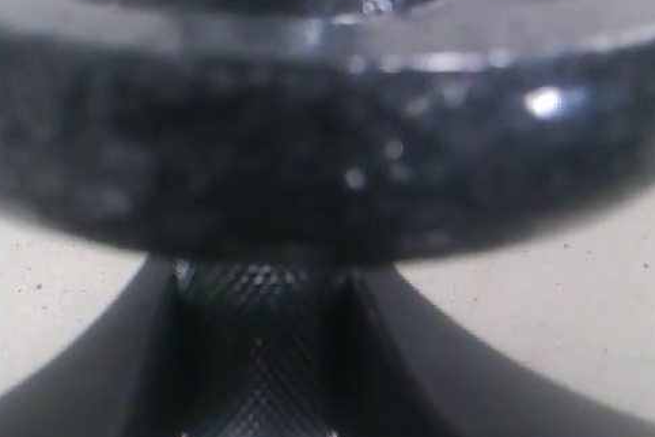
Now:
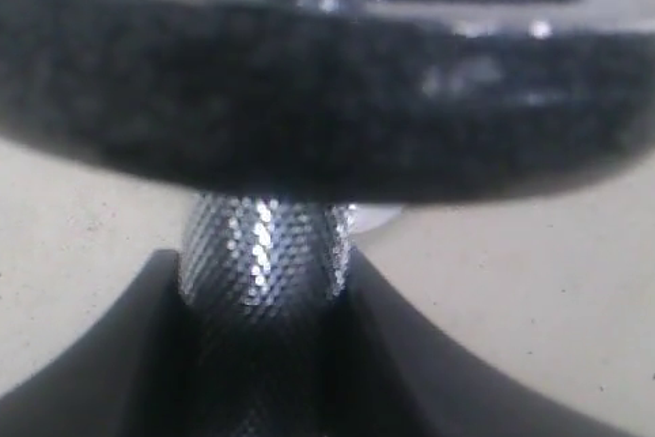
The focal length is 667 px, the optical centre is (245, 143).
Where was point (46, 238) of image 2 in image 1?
[67, 245]
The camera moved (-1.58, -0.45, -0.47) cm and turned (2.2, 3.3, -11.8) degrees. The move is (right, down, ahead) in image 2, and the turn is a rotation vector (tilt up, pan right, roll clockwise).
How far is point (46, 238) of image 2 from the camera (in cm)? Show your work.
Match in image 1: (67, 245)
Lens distortion: small
Corrected for the turn = (67, 245) rotated by (-2.2, -3.3, 11.8) degrees = (4, 230)
Shift in x = 4 - 46 = -42 px
Pixels from centre = 4 - 245 = -241 px
Depth = (focal length * move right - pixels from centre * move ahead) / shift = (667 * (-1.58) - (-241) * (-0.47)) / (-42) = (-1053.86 - 113.27) / (-42) = -1167.13 / (-42) = 27.8 cm
